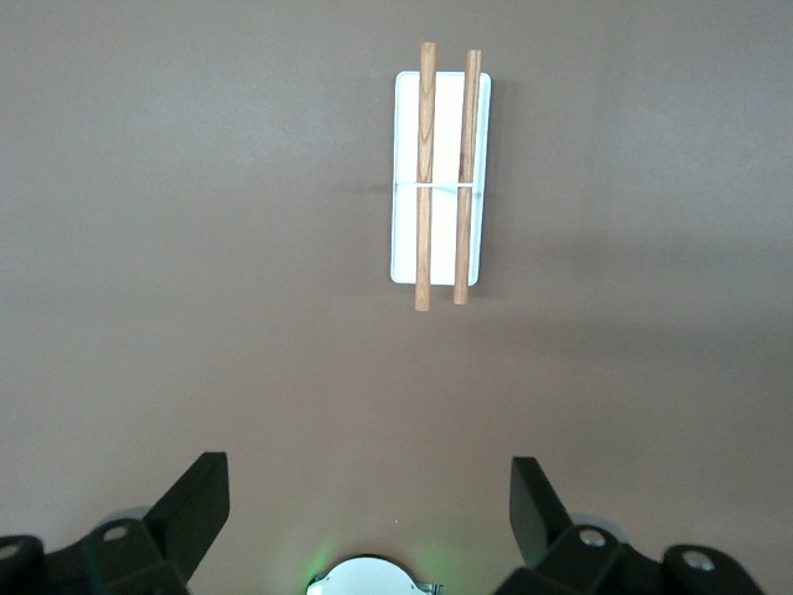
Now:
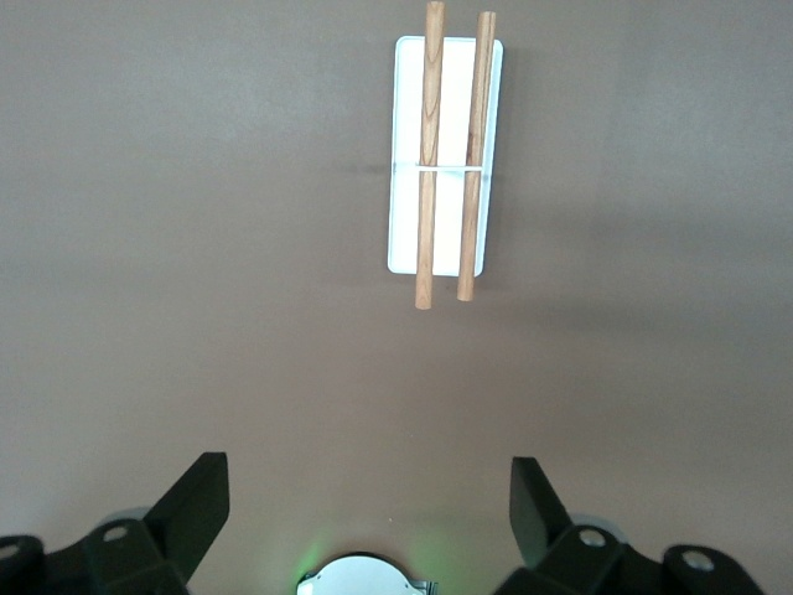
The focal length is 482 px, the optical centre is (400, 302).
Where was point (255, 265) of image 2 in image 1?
[269, 278]
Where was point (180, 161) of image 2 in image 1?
[202, 184]
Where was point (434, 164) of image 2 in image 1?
[429, 181]
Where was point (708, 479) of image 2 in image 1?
[699, 478]
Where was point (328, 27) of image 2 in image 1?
[336, 65]
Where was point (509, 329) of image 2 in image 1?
[505, 334]
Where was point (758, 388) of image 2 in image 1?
[742, 388]
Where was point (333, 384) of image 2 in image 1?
[341, 389]
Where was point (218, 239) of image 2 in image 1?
[236, 255]
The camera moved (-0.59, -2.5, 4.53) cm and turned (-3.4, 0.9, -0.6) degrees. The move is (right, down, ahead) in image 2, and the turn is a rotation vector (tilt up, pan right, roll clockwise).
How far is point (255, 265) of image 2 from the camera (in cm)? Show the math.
In image 1: (269, 278)
Lens distortion: small
Without the rotation = (269, 278) rotated by (3.4, -0.9, 0.6) degrees = (261, 248)
Disparity in y = 248 - 265 = -17 px
Pixels from centre = 248 - 302 = -54 px
Depth = (focal length * move down - pixels from centre * move ahead) / disparity = (482 * (-2.5) - (-54) * 4.53) / (-17) = (-1205 - (-244.62)) / (-17) = -960.38 / (-17) = 56.5 cm
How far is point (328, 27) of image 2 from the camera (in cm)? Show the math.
In image 1: (336, 65)
Lens distortion: small
Without the rotation = (336, 65) rotated by (3.4, -0.9, 0.6) degrees = (329, 27)
Disparity in x = 329 - 328 = 1 px, too small to triangulate
Estimated depth ≈ 47.7 cm
